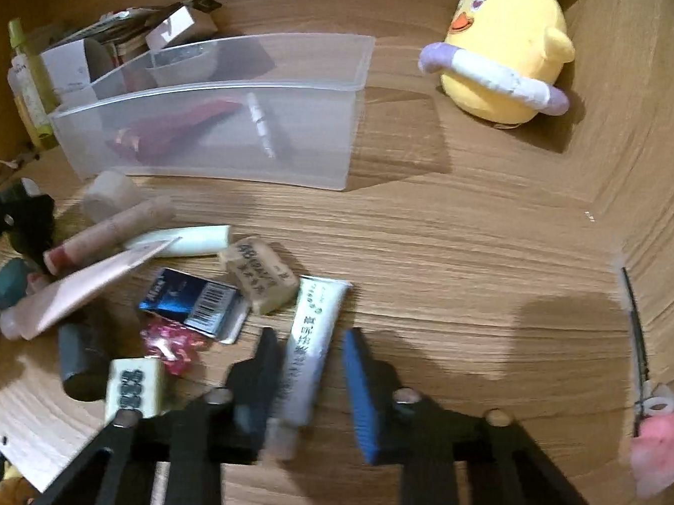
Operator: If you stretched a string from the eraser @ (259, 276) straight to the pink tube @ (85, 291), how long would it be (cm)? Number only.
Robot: 7.9
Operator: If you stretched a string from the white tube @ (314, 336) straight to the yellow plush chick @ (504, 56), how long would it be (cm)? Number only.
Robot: 26.9
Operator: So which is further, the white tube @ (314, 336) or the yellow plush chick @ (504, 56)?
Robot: yellow plush chick
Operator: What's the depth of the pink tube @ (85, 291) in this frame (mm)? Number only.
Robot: 99
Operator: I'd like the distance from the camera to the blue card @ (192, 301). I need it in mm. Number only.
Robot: 139
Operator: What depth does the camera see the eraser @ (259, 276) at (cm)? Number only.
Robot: 14.1
